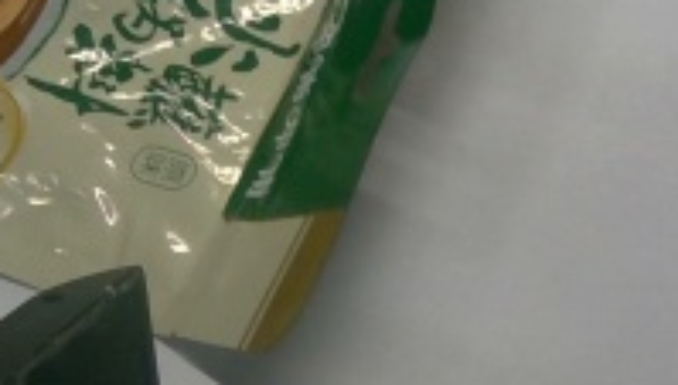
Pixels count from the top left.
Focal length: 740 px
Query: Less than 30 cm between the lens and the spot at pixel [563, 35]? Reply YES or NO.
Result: YES
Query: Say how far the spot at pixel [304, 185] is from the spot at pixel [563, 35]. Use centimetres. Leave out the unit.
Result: 7.6
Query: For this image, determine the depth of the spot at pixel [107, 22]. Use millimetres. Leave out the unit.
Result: 201
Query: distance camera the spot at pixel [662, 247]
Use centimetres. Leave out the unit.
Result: 13.8
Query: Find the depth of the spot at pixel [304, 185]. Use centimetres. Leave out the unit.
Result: 14.4
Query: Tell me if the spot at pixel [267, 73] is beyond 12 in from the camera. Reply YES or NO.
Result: NO
